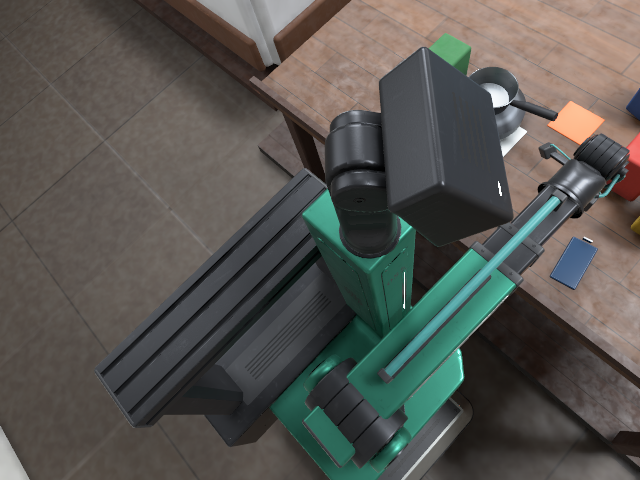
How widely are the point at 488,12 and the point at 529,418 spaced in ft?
4.608

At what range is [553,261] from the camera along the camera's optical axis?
41.08 inches

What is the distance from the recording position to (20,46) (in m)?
2.908

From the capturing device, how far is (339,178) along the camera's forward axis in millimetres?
338

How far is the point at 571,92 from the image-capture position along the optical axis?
1.195m

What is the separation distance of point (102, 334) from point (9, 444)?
1.924ft

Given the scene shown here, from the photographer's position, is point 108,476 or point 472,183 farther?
point 108,476

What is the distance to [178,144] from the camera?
238.4cm

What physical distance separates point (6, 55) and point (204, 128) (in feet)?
5.355

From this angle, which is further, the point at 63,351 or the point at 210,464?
the point at 63,351

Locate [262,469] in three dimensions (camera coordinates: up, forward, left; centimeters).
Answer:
(-89.7, 173.0, 22.5)

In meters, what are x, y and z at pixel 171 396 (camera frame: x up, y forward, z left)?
(-0.215, 0.609, 0.204)

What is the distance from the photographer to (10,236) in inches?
92.79

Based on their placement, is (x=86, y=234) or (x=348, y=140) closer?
(x=348, y=140)

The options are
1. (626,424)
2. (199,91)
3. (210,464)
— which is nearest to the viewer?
(626,424)

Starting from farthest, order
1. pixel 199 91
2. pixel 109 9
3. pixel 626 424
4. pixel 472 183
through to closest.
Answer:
pixel 109 9, pixel 199 91, pixel 626 424, pixel 472 183

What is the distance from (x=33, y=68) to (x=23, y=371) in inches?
75.10

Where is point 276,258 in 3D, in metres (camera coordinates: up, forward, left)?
(-0.027, 0.638, 0.063)

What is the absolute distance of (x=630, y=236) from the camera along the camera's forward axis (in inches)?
40.69

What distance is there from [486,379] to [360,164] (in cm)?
161.9

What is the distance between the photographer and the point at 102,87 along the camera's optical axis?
8.661ft

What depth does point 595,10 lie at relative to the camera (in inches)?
50.26

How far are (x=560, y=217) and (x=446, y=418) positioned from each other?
3.171 ft
